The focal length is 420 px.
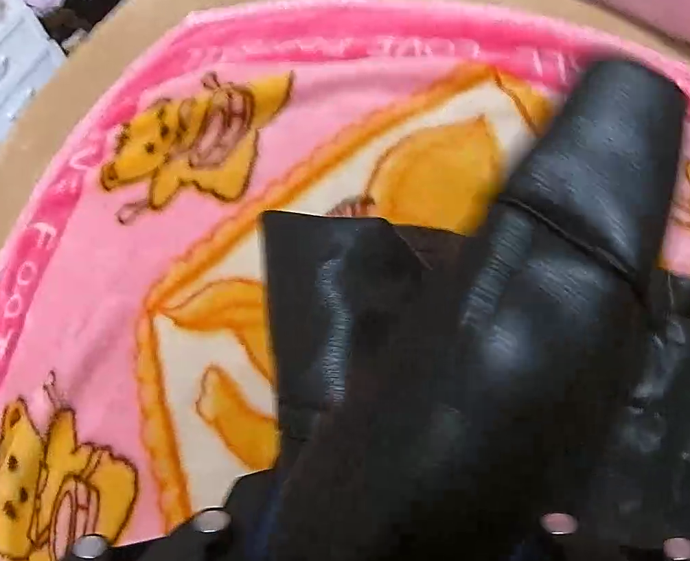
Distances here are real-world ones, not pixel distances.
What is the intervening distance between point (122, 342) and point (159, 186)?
0.170 metres

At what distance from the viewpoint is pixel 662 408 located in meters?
0.198

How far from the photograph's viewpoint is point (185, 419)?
29.2cm

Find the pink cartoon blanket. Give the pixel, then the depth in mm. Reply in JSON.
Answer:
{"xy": [115, 312], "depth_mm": 348}

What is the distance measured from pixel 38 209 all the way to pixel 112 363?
30.3 centimetres

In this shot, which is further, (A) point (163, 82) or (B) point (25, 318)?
(A) point (163, 82)

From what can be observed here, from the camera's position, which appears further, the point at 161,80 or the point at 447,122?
the point at 161,80

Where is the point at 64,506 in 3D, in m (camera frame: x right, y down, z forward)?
(-0.256, 0.184, 0.271)

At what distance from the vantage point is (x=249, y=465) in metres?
0.270

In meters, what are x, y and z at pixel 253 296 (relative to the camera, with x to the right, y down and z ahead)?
(-0.073, 0.012, 0.333)

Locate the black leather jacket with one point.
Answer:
(526, 367)

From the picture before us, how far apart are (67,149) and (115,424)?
1.418 feet

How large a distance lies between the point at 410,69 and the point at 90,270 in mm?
392

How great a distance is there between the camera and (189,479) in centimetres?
26.9

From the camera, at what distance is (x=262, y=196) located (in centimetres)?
37.8

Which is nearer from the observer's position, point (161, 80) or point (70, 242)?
point (70, 242)

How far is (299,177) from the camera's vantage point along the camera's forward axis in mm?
378

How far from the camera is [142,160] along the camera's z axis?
0.431 meters

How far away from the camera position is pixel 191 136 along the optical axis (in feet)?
1.401
